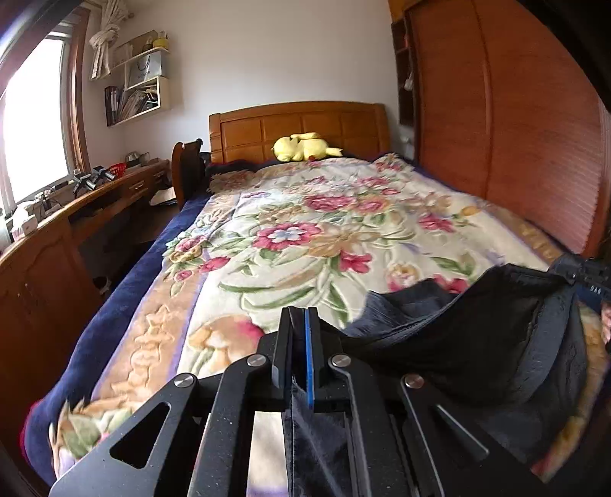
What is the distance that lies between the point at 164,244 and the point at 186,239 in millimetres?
83

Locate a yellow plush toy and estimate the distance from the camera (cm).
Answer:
(306, 146), 146.4 cm

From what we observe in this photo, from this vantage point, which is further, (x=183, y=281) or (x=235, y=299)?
(x=183, y=281)

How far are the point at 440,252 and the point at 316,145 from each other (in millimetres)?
1209

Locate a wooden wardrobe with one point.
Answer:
(516, 133)

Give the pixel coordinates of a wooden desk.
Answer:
(57, 221)

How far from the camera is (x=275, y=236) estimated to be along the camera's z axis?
0.719 meters

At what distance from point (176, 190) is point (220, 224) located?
0.448 m

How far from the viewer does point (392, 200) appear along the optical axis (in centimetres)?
89.8

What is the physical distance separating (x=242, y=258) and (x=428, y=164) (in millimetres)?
1409

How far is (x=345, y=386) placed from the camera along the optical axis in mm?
67

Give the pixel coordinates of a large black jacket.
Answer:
(477, 336)

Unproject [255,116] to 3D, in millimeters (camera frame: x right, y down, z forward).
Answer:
(-318, -1068, 1499)

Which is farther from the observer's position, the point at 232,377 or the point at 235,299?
the point at 235,299

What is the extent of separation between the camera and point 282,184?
1.256 m

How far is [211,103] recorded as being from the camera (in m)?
1.443

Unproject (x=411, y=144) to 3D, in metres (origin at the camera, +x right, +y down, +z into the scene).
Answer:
(0.933, -0.953, 1.617)

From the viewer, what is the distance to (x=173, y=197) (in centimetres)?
128.6

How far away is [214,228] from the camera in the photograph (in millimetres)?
808

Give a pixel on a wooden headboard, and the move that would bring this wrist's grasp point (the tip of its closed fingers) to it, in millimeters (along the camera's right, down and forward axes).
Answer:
(298, 125), offset (1, -1029, 1422)

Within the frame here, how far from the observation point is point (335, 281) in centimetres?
50.9

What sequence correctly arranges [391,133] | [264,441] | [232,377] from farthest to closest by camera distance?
[391,133] → [264,441] → [232,377]
